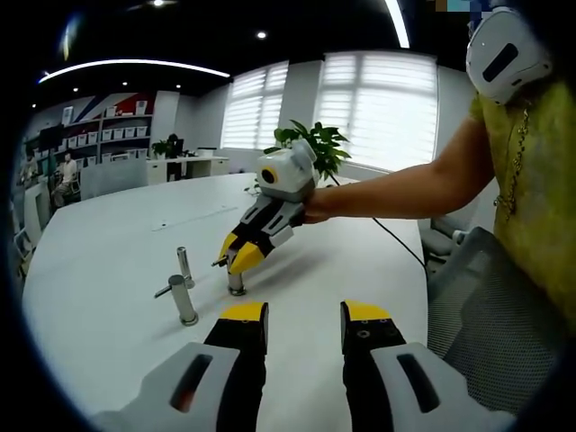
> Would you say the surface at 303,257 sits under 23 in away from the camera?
yes
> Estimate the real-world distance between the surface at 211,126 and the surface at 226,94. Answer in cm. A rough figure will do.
~87 cm
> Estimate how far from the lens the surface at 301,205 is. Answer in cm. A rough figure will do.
~26 cm
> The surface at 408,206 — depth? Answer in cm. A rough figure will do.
~25 cm
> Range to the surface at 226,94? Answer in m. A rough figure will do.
~3.47 m
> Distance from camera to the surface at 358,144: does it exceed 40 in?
yes
